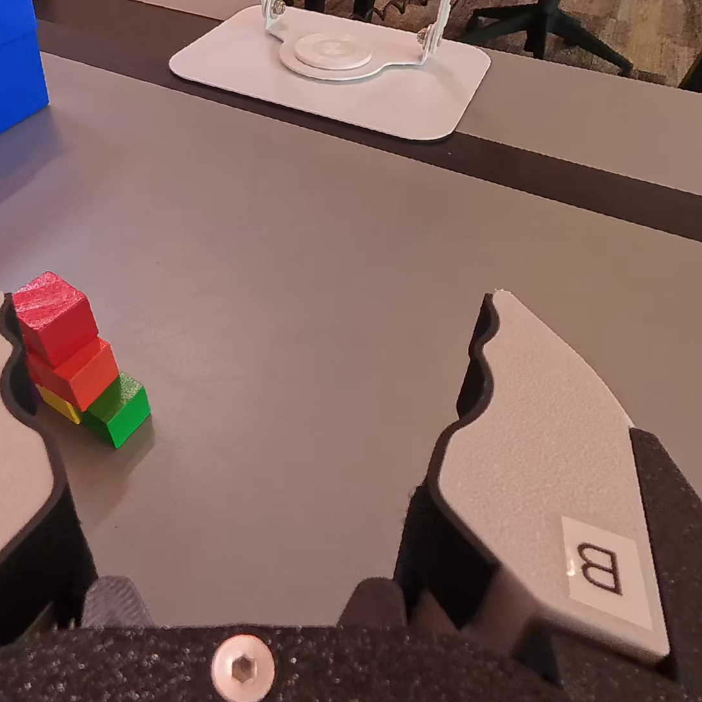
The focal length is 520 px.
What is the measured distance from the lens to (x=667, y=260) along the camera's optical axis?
30.7cm

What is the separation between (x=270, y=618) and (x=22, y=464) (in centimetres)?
12.3

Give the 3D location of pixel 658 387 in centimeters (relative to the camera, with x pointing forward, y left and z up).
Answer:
(25.2, -12.5, -1.3)

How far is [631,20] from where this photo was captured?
242.2 centimetres

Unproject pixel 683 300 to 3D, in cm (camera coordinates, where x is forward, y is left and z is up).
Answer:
(28.8, -15.6, 2.7)

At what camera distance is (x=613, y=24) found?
2.389 m

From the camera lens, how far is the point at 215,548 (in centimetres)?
17.7

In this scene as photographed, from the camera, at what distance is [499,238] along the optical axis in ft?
0.980

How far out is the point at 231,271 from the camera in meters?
0.254

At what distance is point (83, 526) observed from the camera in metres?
0.172

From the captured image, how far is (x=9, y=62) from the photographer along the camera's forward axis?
10.86 inches

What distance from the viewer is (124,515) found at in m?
0.176

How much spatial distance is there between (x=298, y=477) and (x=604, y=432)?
0.415ft

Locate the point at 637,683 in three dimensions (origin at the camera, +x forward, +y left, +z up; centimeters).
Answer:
(6.2, -2.8, -3.3)
